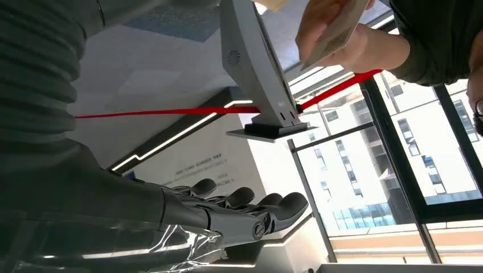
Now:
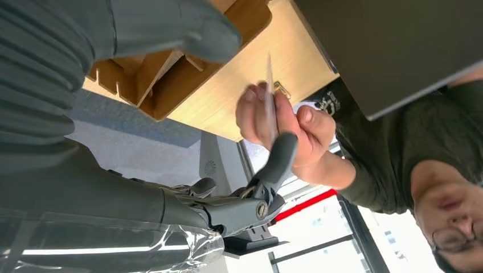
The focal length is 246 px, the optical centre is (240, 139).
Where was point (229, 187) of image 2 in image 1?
[256, 77]
